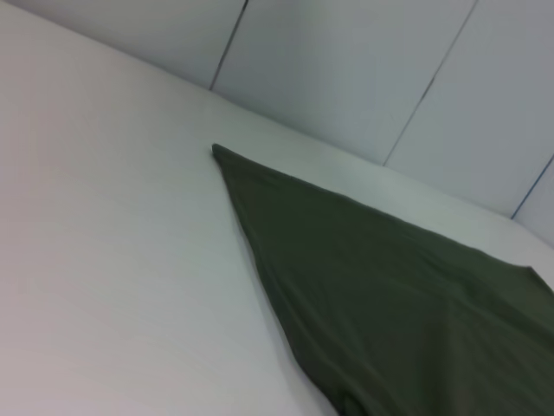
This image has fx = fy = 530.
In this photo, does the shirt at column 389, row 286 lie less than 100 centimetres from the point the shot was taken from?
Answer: yes
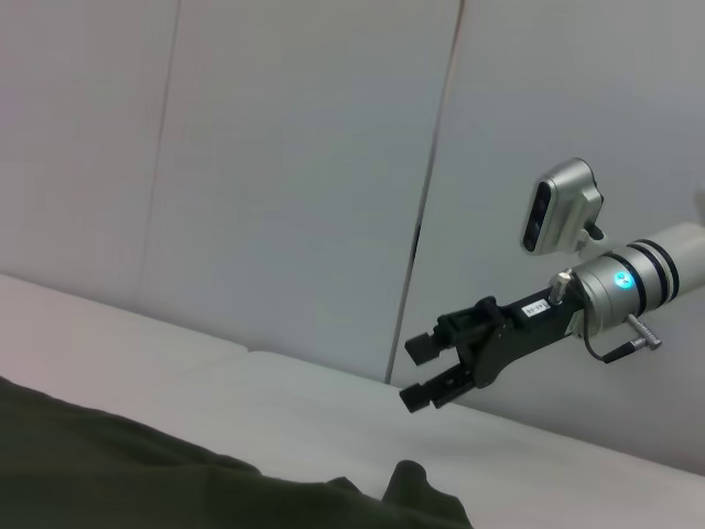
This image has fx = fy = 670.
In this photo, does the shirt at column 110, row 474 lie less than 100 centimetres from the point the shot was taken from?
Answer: yes
